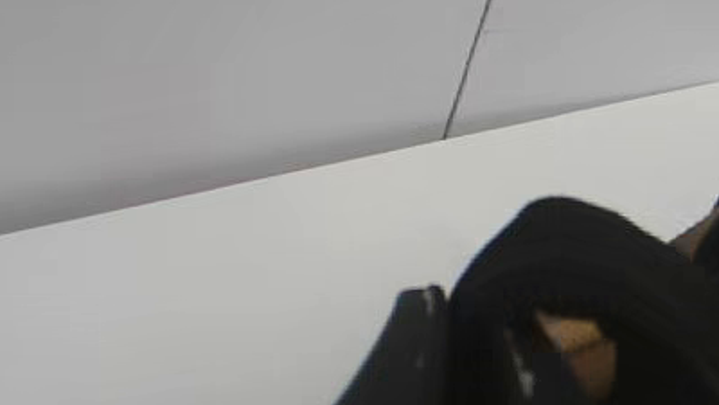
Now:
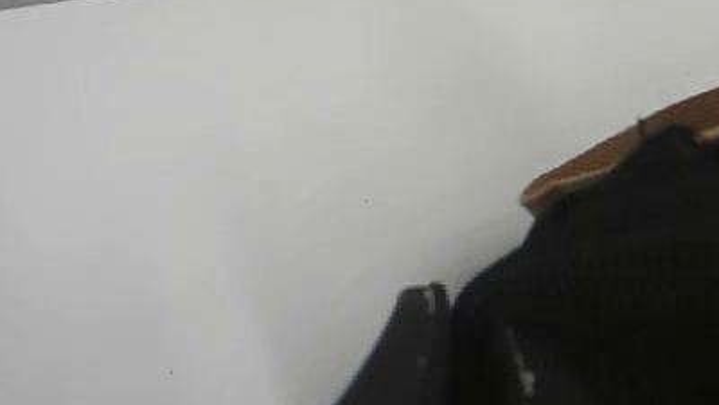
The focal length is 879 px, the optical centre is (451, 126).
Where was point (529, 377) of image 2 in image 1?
on the gripper
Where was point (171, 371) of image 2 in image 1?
out of view
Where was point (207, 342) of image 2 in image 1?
out of view
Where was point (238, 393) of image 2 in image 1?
out of view
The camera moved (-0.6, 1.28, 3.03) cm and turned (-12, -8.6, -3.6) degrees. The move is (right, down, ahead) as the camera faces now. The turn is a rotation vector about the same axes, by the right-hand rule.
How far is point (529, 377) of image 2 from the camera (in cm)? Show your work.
Match in image 1: it moves with the camera, so can't triangulate
Depth by eye ≈ 9.2 cm
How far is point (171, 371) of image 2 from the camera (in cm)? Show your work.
Match in image 1: out of view, so can't triangulate
Depth by eye ≈ 29.4 cm
